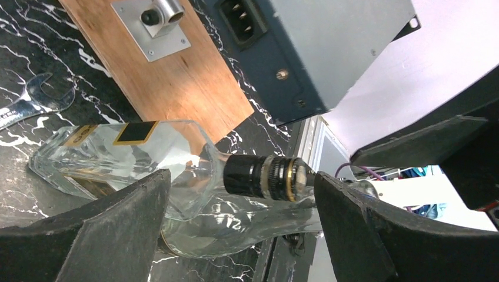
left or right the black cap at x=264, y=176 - right
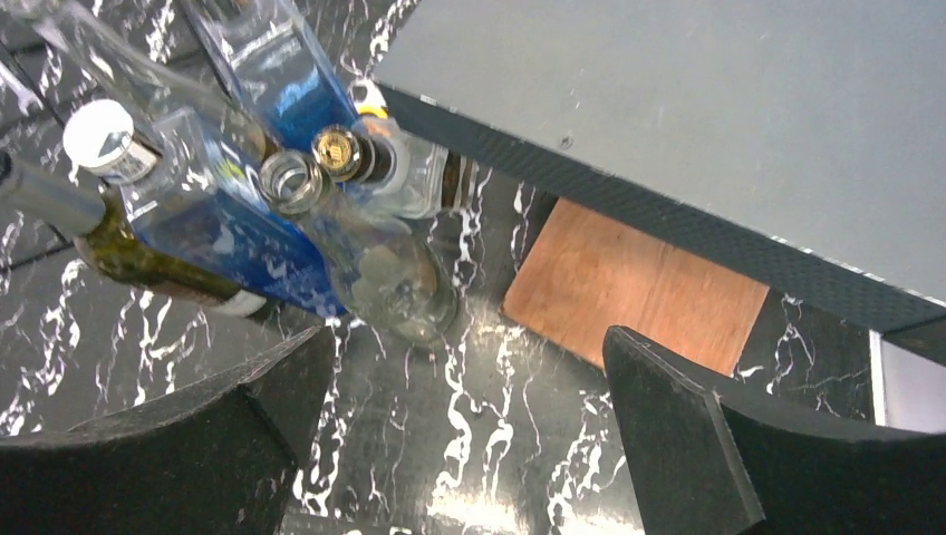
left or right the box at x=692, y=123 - right
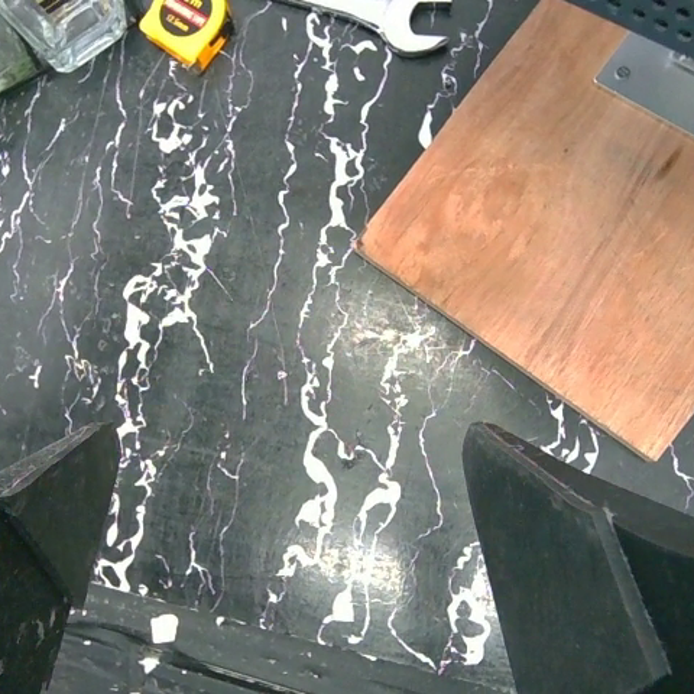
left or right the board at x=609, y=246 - right
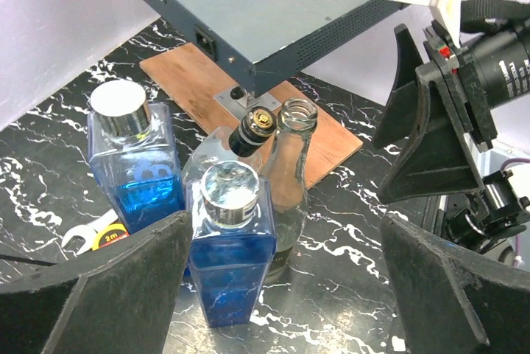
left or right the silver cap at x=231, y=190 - left
